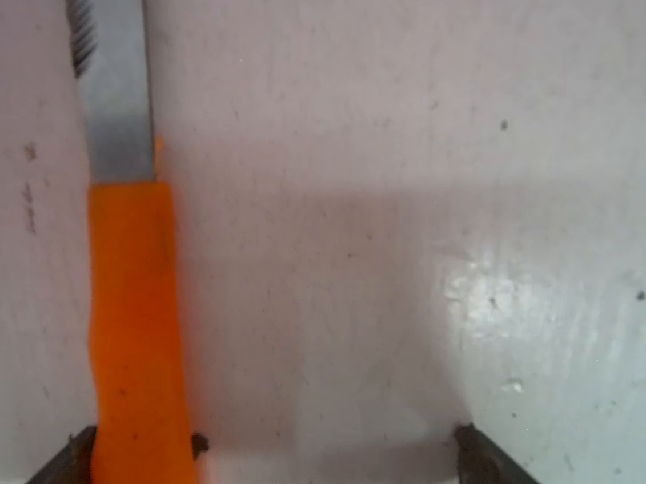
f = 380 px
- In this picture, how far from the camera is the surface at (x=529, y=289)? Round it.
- 3 inches
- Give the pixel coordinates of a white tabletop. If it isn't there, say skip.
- (x=497, y=134)
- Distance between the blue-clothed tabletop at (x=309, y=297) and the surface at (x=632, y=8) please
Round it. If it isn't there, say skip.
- skip
